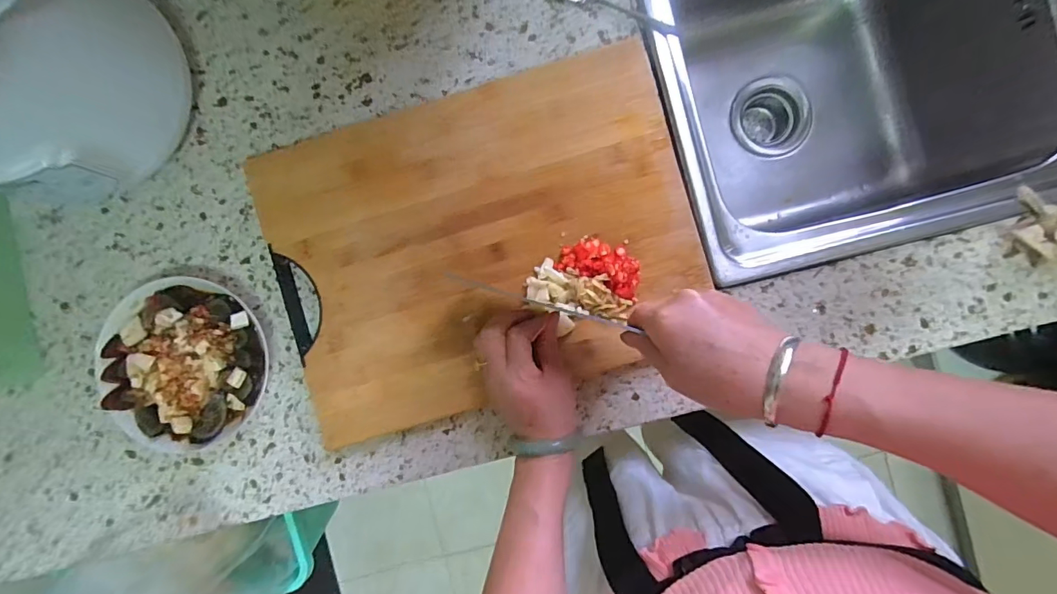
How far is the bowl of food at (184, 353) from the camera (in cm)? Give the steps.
Edges: (181, 276), (181, 453)
Actual size ≈ 17.3 cm
Apparent size = 453 - 276 = 177 px
Focal length ≈ 470 px
Distance from the camera = focal length * actual size / apparent size = 470 * 17.3 / 177 = 45.9 cm
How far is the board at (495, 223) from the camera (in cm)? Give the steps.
Edges: (305, 373), (703, 247)
Actual size ≈ 40.5 cm
Apparent size = sqrt((703 - 305)^2 + (373 - 247)^2) = 417 px
Distance from the camera = focal length * actual size / apparent size = 470 * 40.5 / 417 = 45.6 cm
